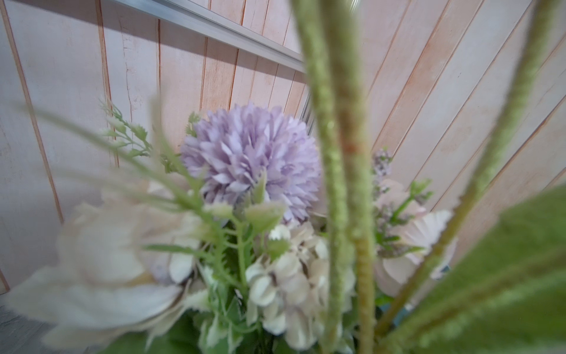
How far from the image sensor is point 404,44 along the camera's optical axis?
460 mm

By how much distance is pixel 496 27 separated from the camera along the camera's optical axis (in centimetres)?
37.4

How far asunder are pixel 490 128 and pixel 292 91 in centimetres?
43.9

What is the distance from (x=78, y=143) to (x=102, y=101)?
65mm

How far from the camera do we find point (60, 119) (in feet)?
0.834

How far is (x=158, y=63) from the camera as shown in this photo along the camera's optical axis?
0.992 feet

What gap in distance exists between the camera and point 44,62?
22.5cm

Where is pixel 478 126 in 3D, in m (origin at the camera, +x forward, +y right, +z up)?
(0.413, 0.420, 0.110)

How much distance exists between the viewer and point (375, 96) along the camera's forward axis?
518mm

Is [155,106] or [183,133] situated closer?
[155,106]

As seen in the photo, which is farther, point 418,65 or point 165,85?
point 418,65

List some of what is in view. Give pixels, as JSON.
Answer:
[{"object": "lilac pompon bloom", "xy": [251, 162]}]

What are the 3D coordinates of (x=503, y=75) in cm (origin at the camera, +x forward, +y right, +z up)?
(37.9, 43.4, 19.2)

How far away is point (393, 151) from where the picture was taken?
20.39 inches

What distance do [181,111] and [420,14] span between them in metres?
0.543

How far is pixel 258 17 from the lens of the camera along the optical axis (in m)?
0.382

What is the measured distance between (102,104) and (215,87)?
0.589 ft
